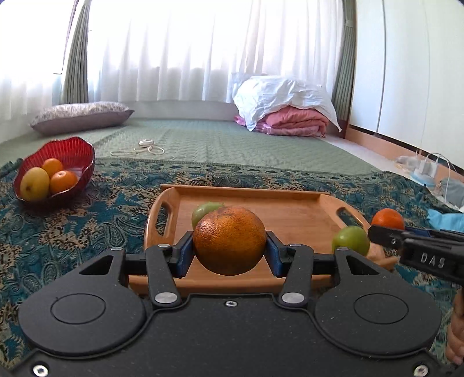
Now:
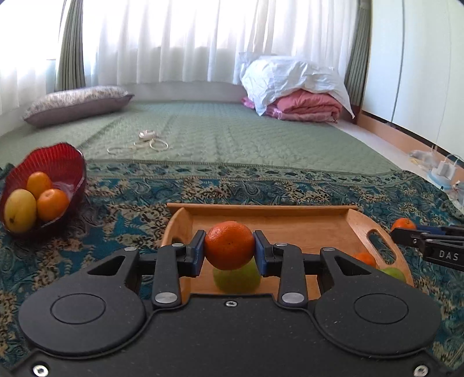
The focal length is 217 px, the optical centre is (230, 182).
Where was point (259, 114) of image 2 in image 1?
[250, 129]
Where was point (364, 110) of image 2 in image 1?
[351, 123]
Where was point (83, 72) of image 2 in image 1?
[87, 89]
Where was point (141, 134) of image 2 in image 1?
[140, 142]
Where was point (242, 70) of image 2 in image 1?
[234, 89]
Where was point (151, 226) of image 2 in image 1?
[146, 201]
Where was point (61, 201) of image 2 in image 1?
[72, 179]
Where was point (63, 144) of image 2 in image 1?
[75, 138]
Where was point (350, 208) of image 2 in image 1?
[322, 193]
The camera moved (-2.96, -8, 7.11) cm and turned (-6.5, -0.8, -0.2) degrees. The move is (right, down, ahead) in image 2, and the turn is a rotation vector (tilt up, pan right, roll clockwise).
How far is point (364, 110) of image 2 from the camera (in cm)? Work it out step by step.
Match in image 1: (351, 123)
Lens distortion: too large to triangulate
Depth by eye ≈ 142.1 cm
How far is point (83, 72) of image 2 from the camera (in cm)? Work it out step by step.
Match in image 1: (87, 89)
Lens distortion: too large to triangulate
Depth by eye ≈ 114.6 cm
